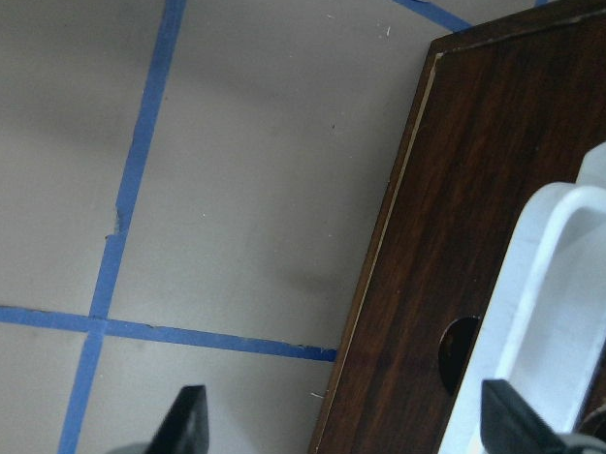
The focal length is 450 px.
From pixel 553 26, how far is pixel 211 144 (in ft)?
0.608

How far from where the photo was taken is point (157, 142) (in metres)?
0.254

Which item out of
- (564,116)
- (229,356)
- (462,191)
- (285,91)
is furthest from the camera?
(229,356)

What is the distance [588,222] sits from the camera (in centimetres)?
15.7

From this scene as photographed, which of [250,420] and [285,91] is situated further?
[250,420]

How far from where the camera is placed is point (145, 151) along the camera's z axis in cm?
25.3

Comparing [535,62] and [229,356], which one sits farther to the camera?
[229,356]

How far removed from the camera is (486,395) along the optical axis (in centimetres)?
14.1

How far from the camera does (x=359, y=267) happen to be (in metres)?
0.315

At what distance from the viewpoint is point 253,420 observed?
1.023 feet

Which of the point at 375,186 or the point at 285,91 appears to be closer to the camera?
the point at 285,91

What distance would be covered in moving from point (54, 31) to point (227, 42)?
8.7 centimetres

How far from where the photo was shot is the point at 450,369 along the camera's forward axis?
0.220 metres

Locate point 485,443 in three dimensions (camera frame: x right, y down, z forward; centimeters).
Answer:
(5.8, 7.0, 14.3)

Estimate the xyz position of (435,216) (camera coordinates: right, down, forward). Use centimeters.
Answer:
(7.5, -0.6, 25.3)

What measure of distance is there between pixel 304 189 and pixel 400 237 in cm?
6.8

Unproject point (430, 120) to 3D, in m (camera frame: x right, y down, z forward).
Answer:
(0.080, -0.067, 0.280)

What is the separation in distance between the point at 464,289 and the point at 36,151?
0.231 meters

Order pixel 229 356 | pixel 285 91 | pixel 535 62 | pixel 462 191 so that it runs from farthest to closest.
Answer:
pixel 229 356
pixel 285 91
pixel 462 191
pixel 535 62

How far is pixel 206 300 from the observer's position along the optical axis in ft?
0.926

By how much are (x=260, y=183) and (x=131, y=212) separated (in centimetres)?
7.7

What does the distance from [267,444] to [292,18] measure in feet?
0.934

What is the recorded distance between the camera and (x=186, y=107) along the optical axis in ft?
0.838
